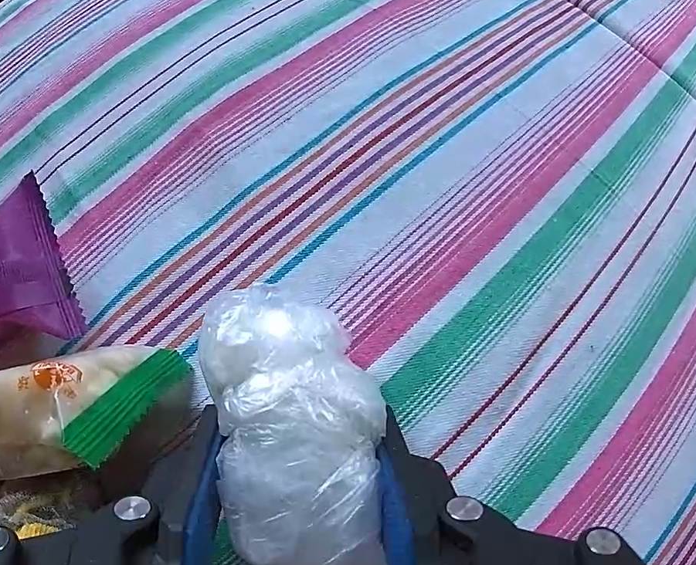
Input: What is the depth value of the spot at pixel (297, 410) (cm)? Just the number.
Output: 9.4
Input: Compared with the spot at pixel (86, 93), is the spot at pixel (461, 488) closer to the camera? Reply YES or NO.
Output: YES.
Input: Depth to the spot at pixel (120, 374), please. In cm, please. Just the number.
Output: 10.1
